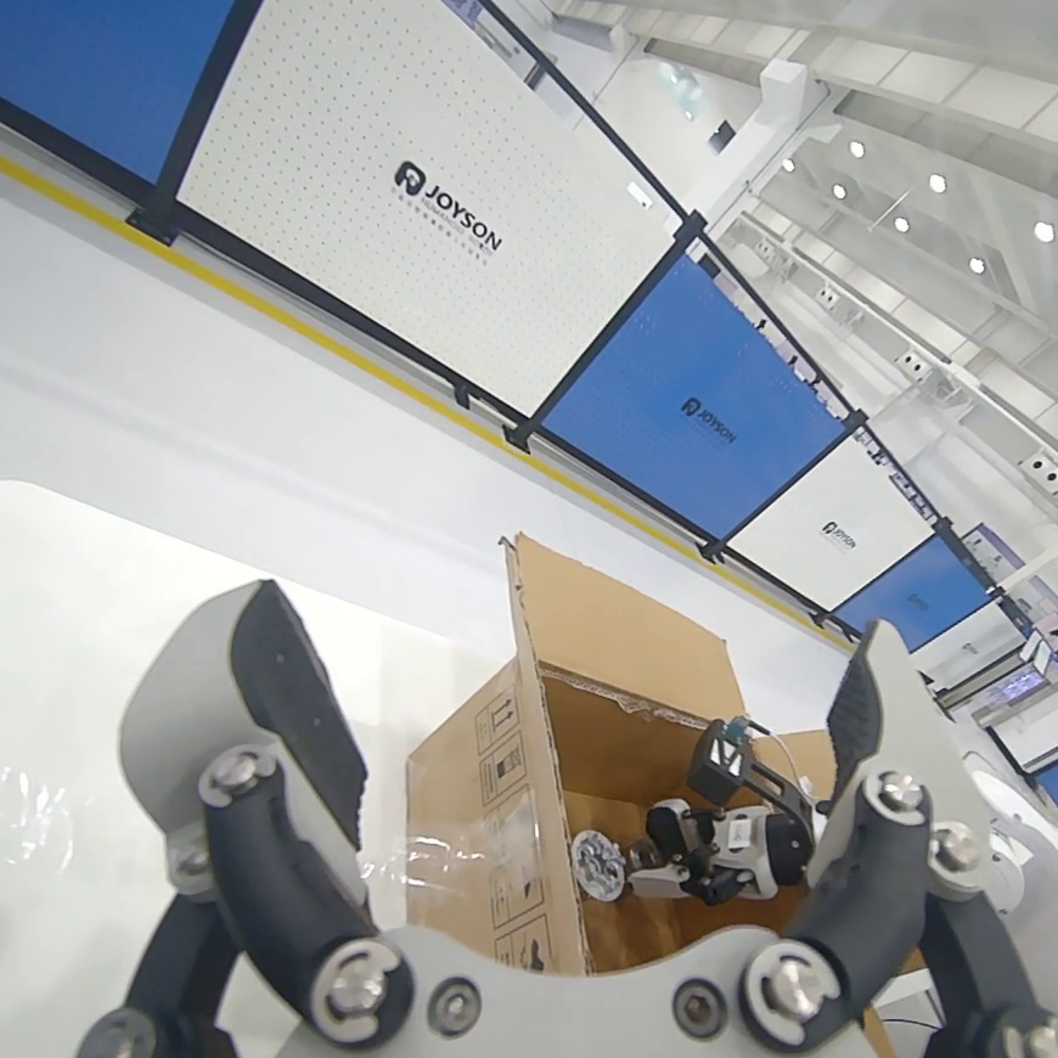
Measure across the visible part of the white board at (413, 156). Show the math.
Physical size ≈ 144.3 cm
Edge pixels: (241, 50), (630, 290)
Size in the image = √((630 - 241)² + (290 - 50)²) = 457 px
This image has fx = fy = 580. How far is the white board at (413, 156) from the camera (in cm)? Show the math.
Distance = focal length × physical size / size in the image = 580 × 144.3 / 457 = 183.1 cm
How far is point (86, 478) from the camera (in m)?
1.116
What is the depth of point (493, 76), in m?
1.709
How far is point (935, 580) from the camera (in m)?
4.184
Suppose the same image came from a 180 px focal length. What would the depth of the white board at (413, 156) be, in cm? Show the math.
Distance = focal length × physical size / size in the image = 180 × 144.3 / 457 = 56.8 cm
